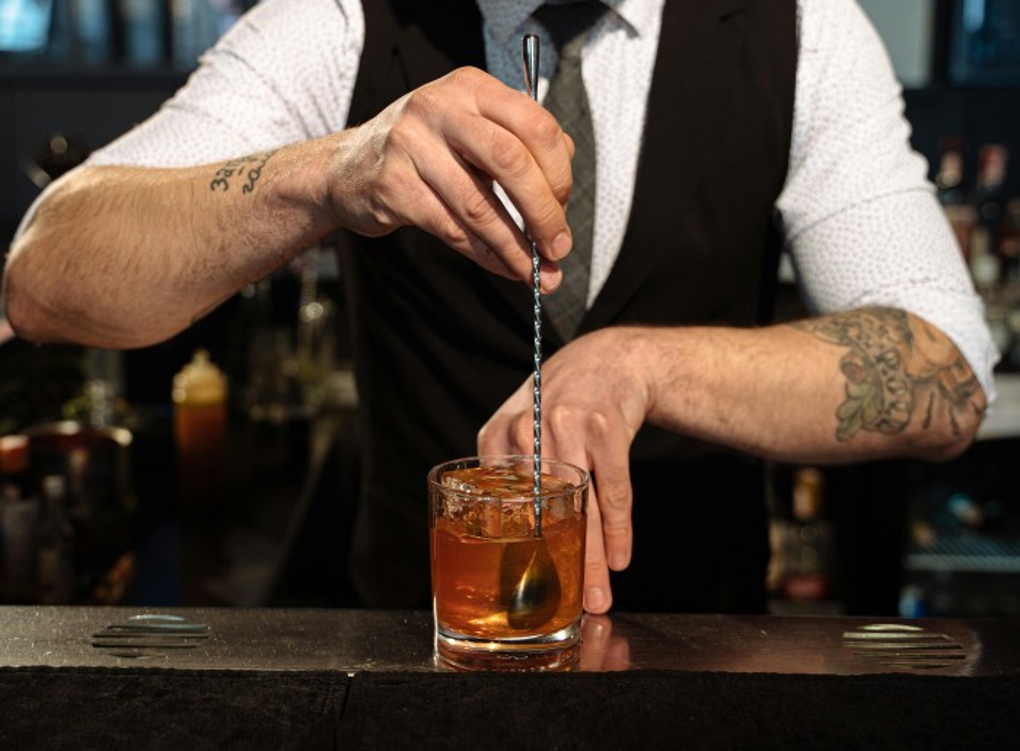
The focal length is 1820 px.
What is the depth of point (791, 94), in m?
1.275
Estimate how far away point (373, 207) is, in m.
1.009
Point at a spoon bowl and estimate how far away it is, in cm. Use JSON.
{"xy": [529, 584], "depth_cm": 88.1}
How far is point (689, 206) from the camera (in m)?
1.271
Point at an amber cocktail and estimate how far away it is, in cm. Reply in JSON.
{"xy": [507, 562], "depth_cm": 88.0}
